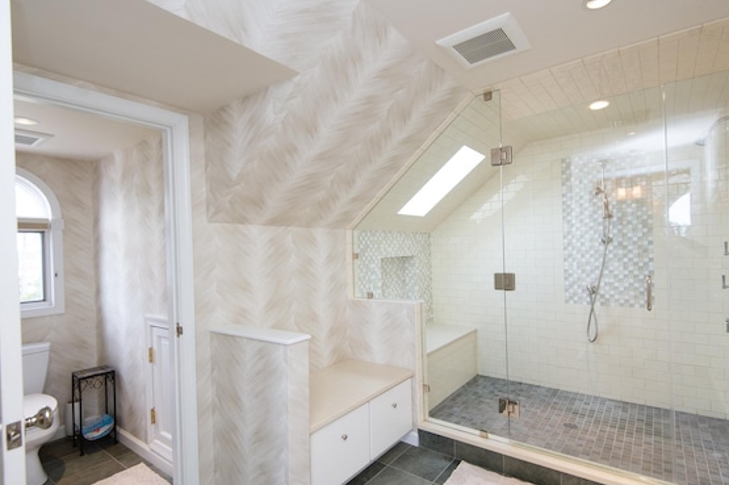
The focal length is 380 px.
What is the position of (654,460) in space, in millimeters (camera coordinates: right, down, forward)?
(1631, 1224, 2004)

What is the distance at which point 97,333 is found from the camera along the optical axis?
3248 mm

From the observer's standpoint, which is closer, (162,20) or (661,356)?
(162,20)

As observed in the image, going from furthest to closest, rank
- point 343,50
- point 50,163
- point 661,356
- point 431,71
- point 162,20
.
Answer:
point 50,163 → point 661,356 → point 431,71 → point 343,50 → point 162,20

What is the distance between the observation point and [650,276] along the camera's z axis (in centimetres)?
260

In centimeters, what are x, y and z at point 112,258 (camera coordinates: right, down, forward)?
(-200, 13, 308)

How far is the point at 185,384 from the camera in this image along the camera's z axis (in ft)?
6.69

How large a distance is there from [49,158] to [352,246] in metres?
2.47

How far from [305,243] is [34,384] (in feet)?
7.13

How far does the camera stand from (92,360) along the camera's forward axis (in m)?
3.23

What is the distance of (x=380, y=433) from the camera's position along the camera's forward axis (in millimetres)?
2366

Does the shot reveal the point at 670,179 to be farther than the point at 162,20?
Yes

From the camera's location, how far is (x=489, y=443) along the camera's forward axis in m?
2.32

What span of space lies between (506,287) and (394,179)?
1.19m

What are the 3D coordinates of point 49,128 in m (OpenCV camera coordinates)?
(-1.94, -0.70, 2.43)

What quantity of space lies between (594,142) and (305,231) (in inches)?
88.8

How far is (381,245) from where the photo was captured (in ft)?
10.6

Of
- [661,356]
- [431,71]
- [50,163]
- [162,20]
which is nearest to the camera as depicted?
[162,20]

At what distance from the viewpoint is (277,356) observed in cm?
178

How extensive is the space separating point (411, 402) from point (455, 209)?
1.59m

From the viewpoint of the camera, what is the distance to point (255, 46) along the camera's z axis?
151 centimetres

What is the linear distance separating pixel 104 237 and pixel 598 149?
3952 mm

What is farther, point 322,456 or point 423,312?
point 423,312
